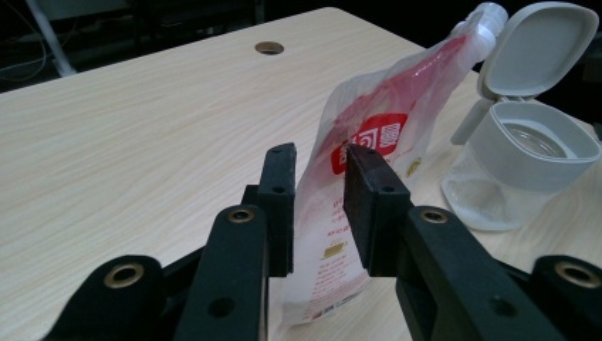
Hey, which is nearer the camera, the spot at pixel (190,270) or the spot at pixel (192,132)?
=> the spot at pixel (190,270)
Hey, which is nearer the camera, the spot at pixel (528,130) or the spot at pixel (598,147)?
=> the spot at pixel (598,147)
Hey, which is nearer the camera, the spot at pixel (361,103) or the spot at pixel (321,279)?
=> the spot at pixel (361,103)
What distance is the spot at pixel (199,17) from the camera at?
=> 1097 mm
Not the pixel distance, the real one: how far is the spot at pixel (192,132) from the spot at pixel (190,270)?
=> 313 mm
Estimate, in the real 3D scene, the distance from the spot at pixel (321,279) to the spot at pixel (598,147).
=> 239 mm
